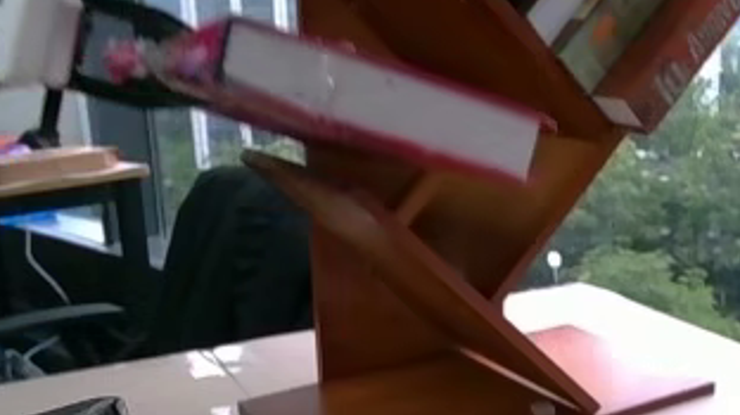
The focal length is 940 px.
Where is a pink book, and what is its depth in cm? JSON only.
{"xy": [302, 88], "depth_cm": 39.2}
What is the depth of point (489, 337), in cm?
58.9
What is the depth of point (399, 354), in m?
0.674
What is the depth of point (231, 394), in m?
0.648
